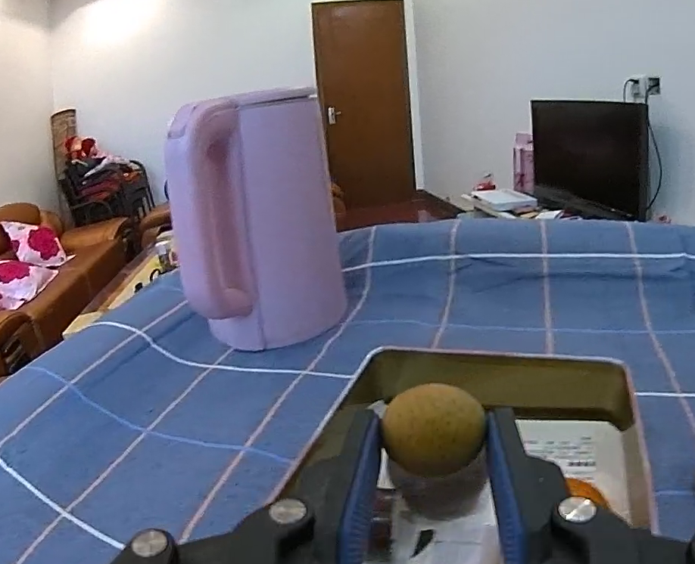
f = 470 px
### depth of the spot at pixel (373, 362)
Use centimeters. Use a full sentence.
The depth of the spot at pixel (373, 362) is 26.7 centimeters.

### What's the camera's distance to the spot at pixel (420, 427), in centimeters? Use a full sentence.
The z-distance from the camera to the spot at pixel (420, 427) is 10.6 centimeters.

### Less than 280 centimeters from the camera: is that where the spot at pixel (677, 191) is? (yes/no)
yes

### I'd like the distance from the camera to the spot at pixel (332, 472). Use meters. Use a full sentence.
The range from the camera to the spot at pixel (332, 472) is 0.090 meters.

